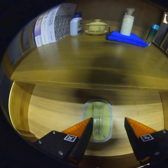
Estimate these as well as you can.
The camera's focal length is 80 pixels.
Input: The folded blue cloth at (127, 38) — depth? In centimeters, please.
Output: approx. 17.3 centimeters
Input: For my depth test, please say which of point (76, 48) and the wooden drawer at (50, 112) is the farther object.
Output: the wooden drawer at (50, 112)
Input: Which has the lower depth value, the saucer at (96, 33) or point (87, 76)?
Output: point (87, 76)
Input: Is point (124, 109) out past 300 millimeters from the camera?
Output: no
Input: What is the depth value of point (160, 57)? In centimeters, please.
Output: approx. 13.6 centimeters
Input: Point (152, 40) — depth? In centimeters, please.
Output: approx. 17.6 centimeters
